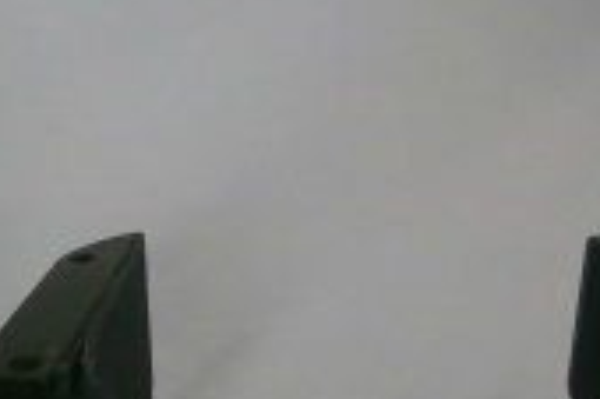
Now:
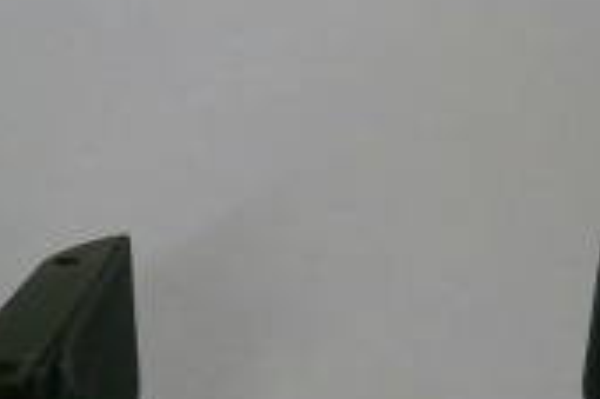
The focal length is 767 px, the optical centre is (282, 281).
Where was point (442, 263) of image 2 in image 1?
[417, 258]
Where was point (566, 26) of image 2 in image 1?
out of view
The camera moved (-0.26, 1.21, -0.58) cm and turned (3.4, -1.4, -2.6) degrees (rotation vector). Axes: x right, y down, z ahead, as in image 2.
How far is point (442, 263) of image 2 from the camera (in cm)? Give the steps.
In image 1: (417, 258)
Lens distortion: small
Without the rotation = (417, 258) rotated by (-3.4, 1.4, 2.6) degrees = (436, 310)
Disparity in y = 310 - 263 = 47 px
Pixels from centre = 310 - 281 = 29 px
Depth = (focal length * move down - pixels from centre * move ahead) / disparity = (767 * 1.21 - 29 * (-0.58)) / 47 = (928.07 - (-16.82)) / 47 = 944.89 / 47 = 20.1 cm
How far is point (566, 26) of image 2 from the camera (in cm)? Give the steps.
In image 1: out of view, so can't triangulate
Depth: about 26.6 cm
